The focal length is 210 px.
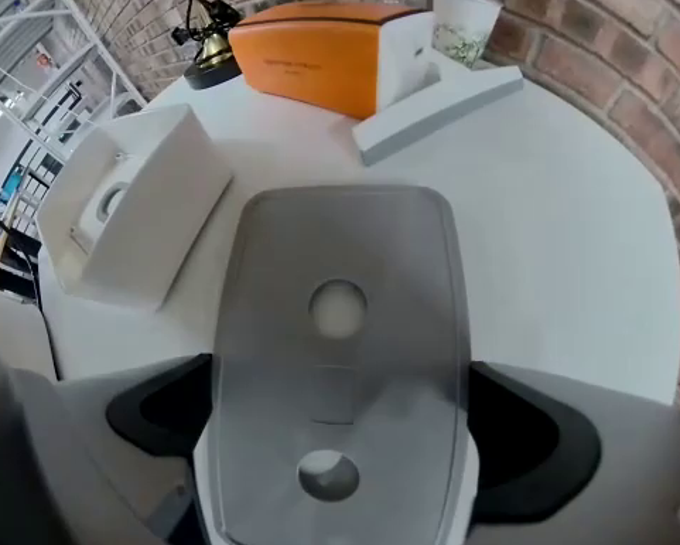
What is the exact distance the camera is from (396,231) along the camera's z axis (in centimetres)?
10.4

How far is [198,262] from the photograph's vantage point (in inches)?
5.08

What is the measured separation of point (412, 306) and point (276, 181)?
0.123m

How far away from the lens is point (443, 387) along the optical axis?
3.15 inches

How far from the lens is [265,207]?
116 millimetres

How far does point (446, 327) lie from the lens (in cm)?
9.0

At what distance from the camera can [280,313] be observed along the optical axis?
0.099m

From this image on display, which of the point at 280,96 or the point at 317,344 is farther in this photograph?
the point at 280,96

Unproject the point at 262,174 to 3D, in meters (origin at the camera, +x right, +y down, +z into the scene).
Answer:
(-0.059, -0.073, 0.146)

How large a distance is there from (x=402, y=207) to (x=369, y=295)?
5.0cm

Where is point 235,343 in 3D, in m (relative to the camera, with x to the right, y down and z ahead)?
(-0.051, 0.035, 0.097)

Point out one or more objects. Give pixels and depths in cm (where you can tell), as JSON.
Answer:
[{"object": "orange box", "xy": [315, 60]}, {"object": "flat white slab", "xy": [436, 108], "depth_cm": 12.3}, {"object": "paper cup", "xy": [462, 26]}]

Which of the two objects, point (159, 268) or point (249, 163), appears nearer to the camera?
point (159, 268)

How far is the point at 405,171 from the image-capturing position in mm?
134

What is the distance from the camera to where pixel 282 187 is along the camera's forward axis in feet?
0.462

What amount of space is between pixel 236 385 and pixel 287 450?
37mm

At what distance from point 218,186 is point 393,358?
0.156m

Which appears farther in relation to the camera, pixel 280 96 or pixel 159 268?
pixel 280 96
